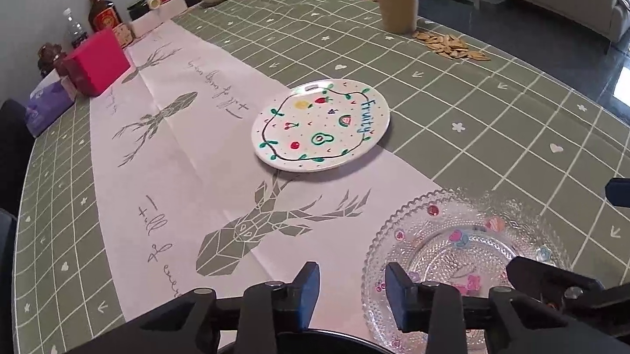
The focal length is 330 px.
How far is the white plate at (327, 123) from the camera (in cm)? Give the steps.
Actual size ≈ 14.3 cm
Edge pixels: (253, 143), (388, 107)
Size in the image = √((388 − 253)² + (143 − 107)²) = 140 px
Distance from the camera = focal length × actual size ÷ size in the image = 330 × 14.3 ÷ 140 = 33.7 cm
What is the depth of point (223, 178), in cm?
31.4
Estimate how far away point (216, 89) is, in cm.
43.0
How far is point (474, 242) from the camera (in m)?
0.222
